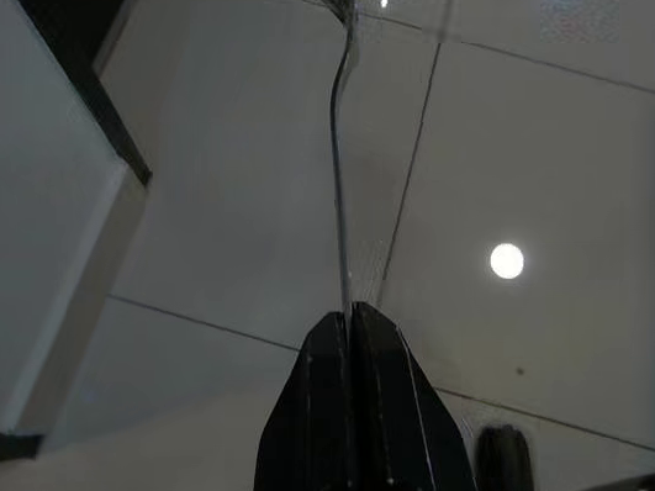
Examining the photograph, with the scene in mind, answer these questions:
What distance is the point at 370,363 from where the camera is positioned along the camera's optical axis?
0.272 feet

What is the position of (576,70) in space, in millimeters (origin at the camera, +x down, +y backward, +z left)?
(-304, -899, -433)

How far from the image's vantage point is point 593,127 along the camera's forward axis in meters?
0.86

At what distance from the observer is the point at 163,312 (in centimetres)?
67.7

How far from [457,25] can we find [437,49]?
0.07 meters

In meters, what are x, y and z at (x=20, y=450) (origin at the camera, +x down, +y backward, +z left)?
(0.253, -0.595, 0.379)

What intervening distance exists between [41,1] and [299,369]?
451mm

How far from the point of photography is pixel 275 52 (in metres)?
0.85

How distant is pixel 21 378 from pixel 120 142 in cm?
31.3

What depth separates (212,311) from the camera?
68.7 cm

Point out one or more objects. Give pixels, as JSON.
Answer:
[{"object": "silver metal fork", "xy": [334, 126]}]

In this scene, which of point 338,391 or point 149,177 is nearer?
point 338,391

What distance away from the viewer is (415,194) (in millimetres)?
773

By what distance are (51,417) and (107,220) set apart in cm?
26.3

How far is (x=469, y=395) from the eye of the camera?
675mm

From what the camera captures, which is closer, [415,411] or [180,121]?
[415,411]

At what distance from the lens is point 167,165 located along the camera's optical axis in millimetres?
756
